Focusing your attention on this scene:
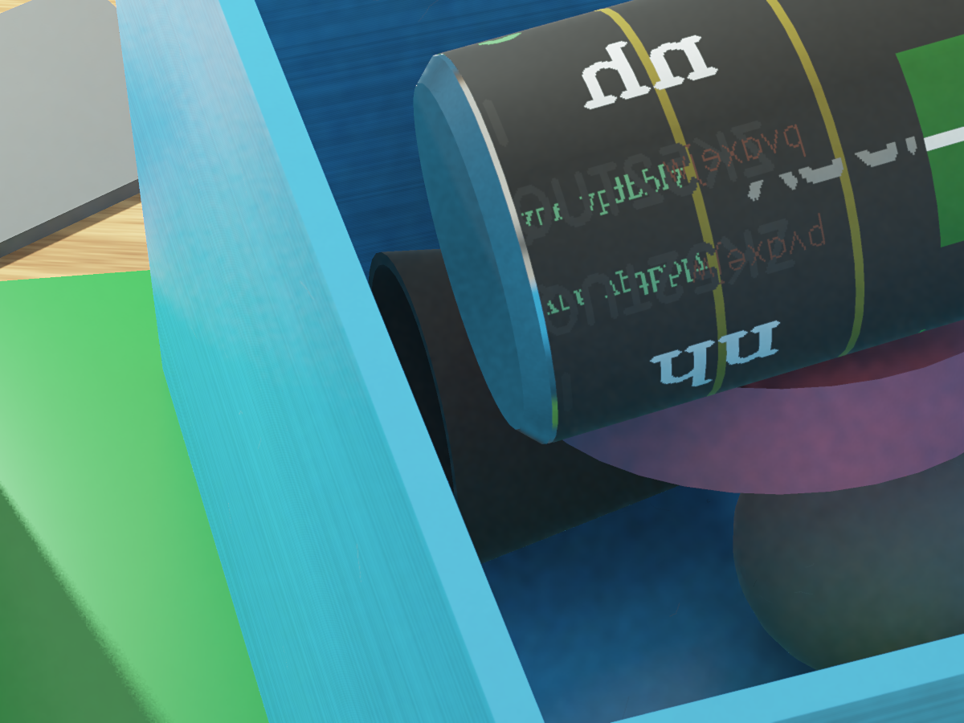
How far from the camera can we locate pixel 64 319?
64.3 cm

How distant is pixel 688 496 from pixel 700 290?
0.195 metres

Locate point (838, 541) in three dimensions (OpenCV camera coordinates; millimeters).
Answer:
(77, 39, 511)

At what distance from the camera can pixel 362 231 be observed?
24.01 inches

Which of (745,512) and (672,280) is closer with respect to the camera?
(672,280)

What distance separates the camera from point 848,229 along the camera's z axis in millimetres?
407

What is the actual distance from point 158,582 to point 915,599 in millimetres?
186

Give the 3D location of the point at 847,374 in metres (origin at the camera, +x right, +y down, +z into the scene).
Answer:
(0.070, 0.003, 0.454)

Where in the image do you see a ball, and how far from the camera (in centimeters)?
(855,565), 50.9 centimeters

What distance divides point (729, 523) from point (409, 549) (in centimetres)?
28.6

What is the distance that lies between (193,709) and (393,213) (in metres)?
0.140

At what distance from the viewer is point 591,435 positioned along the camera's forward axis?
47.5cm

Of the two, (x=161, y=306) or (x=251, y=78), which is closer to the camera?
(x=251, y=78)

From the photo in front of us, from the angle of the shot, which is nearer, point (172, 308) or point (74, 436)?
point (172, 308)

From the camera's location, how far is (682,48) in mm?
410

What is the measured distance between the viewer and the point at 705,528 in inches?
23.11

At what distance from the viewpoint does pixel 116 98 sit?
703 mm

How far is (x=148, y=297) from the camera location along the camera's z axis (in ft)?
2.130
